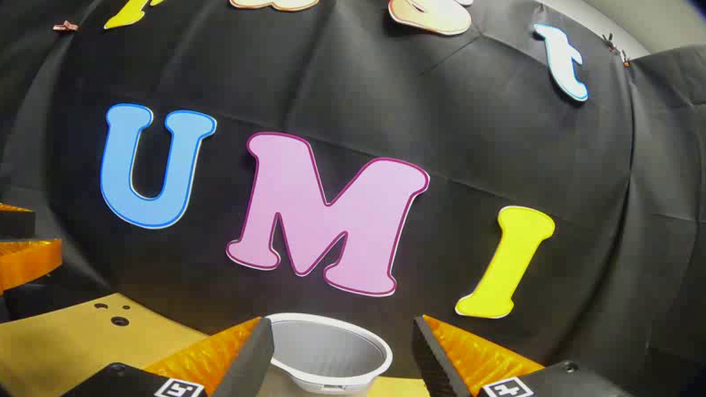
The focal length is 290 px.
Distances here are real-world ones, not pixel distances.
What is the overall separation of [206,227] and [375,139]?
0.41 metres

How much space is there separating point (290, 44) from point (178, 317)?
0.80m

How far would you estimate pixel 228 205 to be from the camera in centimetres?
55.3

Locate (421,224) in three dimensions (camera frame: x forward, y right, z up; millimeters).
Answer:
(570, 141, -61)

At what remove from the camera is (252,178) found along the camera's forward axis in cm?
55.0

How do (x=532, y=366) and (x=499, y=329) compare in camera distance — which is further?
(x=499, y=329)

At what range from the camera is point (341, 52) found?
1.742 feet

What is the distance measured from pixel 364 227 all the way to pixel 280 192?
18.4 cm

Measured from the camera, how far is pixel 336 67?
533 mm

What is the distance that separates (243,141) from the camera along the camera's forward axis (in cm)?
54.3

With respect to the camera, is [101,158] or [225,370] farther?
[101,158]

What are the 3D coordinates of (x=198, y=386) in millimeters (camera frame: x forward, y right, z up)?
(65, -51, -73)

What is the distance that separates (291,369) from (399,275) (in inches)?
13.81

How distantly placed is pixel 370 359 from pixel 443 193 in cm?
38.4

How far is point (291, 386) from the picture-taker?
28.3 centimetres

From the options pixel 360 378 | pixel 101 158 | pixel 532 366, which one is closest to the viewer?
pixel 532 366

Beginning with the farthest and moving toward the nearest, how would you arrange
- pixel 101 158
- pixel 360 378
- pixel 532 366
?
pixel 101 158, pixel 360 378, pixel 532 366

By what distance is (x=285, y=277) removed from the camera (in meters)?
0.57

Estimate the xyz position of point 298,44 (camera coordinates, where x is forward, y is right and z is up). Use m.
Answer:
(0.528, -0.114, 0.383)

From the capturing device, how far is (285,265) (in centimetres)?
56.9

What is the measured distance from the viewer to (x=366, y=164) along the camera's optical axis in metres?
0.55

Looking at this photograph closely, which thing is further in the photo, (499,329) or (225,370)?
(499,329)

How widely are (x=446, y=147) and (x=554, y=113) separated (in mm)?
342
